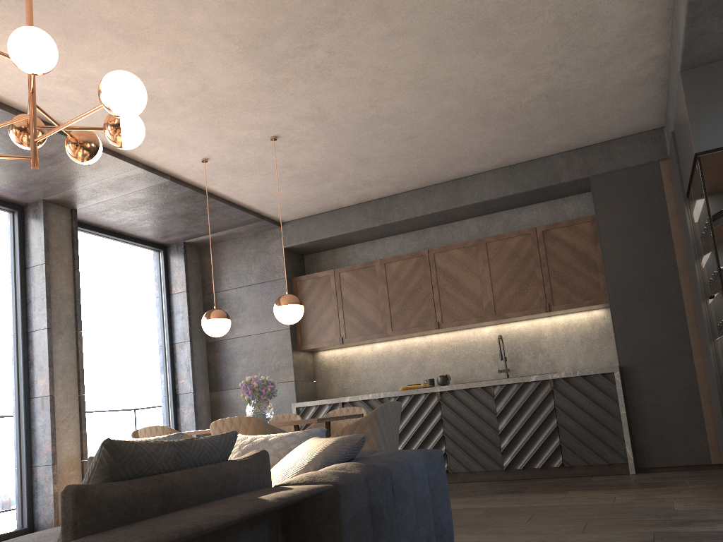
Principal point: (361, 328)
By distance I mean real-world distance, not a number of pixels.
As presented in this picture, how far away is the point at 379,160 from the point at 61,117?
2.65m

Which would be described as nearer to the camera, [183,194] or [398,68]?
[398,68]

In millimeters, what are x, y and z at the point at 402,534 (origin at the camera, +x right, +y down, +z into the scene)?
(155, 775, 2341)

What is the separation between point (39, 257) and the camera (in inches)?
223

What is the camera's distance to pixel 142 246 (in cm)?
723

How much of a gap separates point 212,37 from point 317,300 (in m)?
3.78

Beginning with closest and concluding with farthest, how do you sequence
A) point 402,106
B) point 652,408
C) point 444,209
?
point 402,106, point 652,408, point 444,209

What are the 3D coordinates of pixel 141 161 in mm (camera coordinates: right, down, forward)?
(-1858, -1404, 5266)

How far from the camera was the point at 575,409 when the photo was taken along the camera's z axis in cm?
570

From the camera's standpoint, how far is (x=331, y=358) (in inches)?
292

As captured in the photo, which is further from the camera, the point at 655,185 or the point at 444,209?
the point at 444,209

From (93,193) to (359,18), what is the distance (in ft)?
10.6

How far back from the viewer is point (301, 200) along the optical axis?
6.59m

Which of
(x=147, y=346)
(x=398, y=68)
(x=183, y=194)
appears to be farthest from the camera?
(x=147, y=346)

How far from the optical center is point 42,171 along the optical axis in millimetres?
5132

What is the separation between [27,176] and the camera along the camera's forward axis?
5196 millimetres

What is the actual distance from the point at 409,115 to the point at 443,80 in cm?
53

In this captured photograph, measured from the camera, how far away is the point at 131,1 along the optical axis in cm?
331

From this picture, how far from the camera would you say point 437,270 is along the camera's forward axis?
21.6 ft

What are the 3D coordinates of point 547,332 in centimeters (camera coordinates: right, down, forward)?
(191, 5, 641)

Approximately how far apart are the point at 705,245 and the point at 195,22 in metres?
3.58

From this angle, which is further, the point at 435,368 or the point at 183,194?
the point at 435,368

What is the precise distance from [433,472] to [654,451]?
354cm
